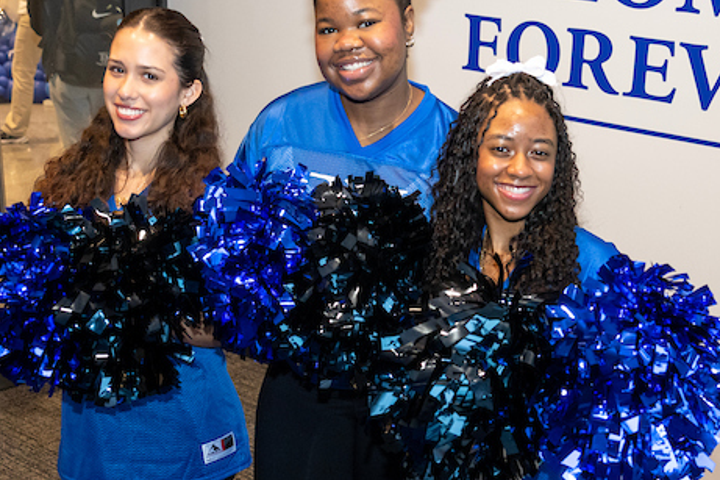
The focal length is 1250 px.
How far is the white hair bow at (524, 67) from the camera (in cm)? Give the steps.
Endpoints: (485, 74), (559, 81)
True size: about 12.1 cm
Size in the image = sqrt((559 - 485)^2 + (81 - 74)^2) = 74 px
Depth = focal length * true size / size in the image = 1250 * 12.1 / 74 = 204.4 cm
